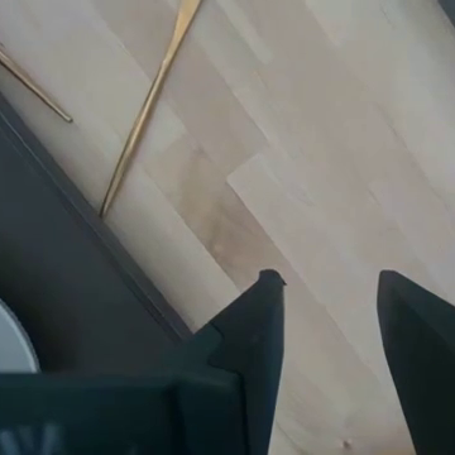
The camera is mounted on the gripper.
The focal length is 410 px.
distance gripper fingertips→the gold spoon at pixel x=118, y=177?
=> 26.3 cm in a straight line.
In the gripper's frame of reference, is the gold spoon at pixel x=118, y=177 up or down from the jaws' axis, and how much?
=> Move the gripper 2.0 cm down.
